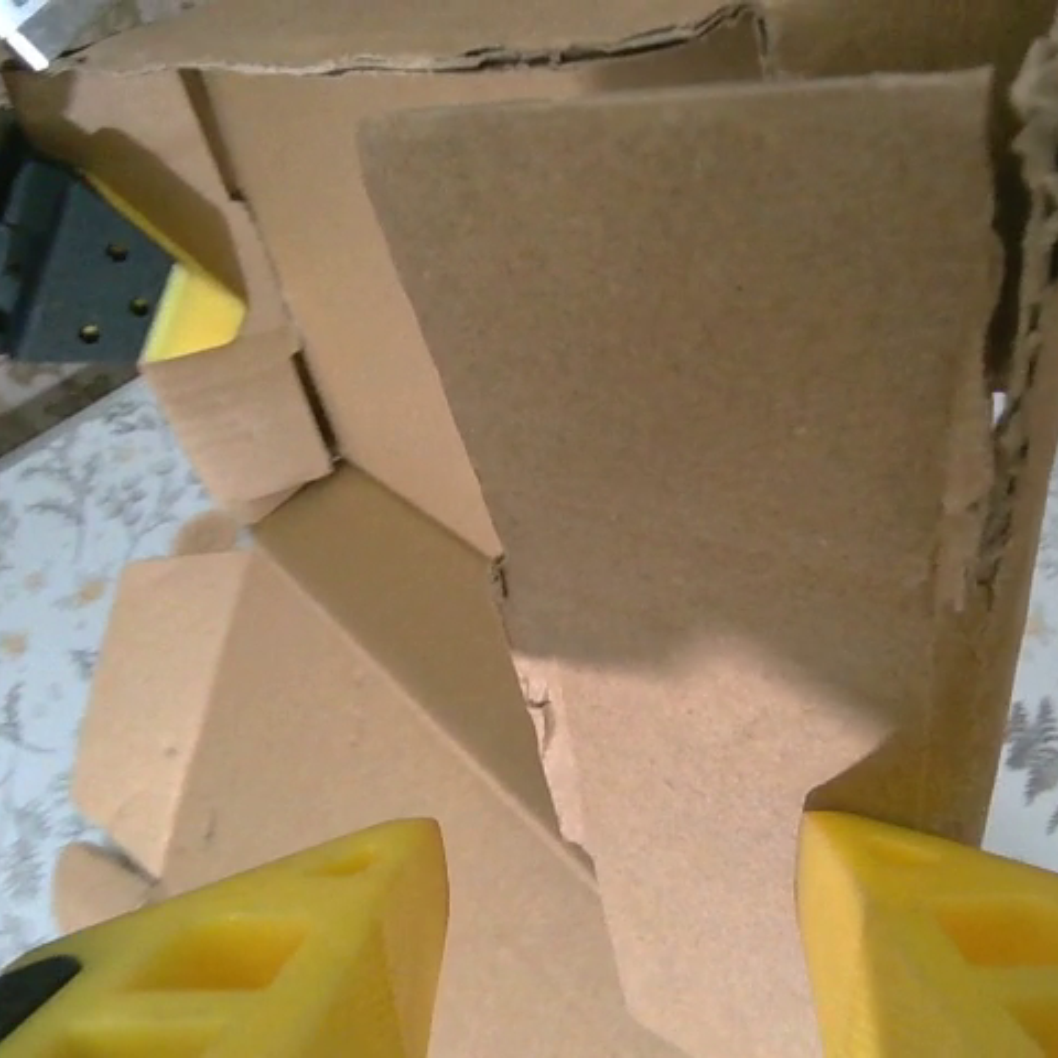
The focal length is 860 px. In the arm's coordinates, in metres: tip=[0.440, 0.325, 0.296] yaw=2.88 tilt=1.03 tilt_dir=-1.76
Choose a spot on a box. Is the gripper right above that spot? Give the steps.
Box: at (657, 298)
Where the gripper would land: (651, 912)
Gap right in the picture ~ 0.009 m
Gap up in the picture ~ 0.030 m
Picture right, in the arm's axes = (cos(yaw), sin(yaw)) = (cos(2.88), sin(2.88)) = (-0.966, 0.259)
Picture up, in the arm's axes = (-sin(yaw), cos(yaw)) = (-0.259, -0.966)
Move = gap right * picture right + gap up * picture up = 0.009 * (-0.966, 0.259) + 0.030 * (-0.259, -0.966) = (-0.016, -0.027) m
Goal = tip + move = (0.440, 0.325) + (-0.016, -0.027) = (0.424, 0.298) m
Length of the move = sqrt((-0.016)**2 + (-0.027)**2) = 0.031 m
Lined up (within 0.02 m)? 0.031 >= 0.02, so no
